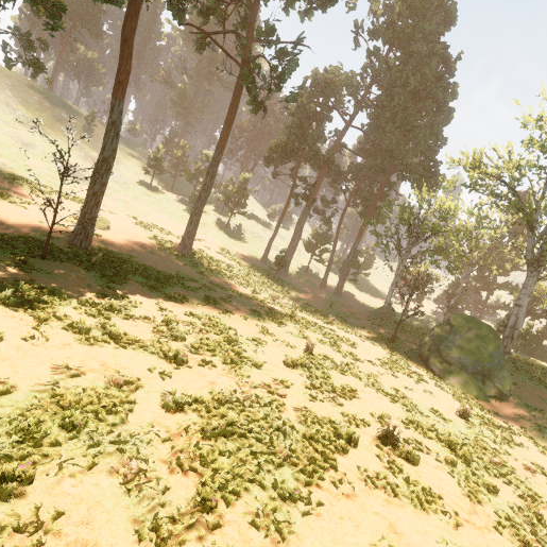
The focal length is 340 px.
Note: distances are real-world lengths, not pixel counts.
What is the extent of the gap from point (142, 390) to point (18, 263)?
9.53 metres

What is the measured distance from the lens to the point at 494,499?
9.92 m

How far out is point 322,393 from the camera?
12698 millimetres

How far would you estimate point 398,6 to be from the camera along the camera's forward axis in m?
38.5

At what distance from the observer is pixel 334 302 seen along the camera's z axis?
127 ft

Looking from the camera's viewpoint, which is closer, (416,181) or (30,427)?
(30,427)

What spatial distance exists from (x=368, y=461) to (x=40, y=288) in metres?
12.6

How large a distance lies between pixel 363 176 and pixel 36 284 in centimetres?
4062

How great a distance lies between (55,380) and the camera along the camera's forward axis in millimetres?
7842

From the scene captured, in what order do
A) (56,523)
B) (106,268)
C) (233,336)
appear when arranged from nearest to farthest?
(56,523)
(233,336)
(106,268)

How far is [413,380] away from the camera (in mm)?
19107

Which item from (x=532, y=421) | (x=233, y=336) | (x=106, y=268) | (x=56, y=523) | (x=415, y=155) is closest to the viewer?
(x=56, y=523)

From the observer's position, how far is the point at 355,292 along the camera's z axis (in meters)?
55.8

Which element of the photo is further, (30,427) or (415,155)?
(415,155)

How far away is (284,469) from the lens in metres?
7.69

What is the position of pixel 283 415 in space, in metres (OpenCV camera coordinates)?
(0.30, 4.34, 10.06)

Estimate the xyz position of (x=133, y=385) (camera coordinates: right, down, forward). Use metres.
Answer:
(-3.66, 2.95, 8.84)

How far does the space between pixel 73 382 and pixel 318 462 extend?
6240mm

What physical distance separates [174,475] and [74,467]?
5.69 ft

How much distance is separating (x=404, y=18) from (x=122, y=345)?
4501cm

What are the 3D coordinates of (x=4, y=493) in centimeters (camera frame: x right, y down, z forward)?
(-390, 321, 488)

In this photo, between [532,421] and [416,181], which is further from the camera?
[416,181]

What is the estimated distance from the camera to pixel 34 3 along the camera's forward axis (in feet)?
59.2
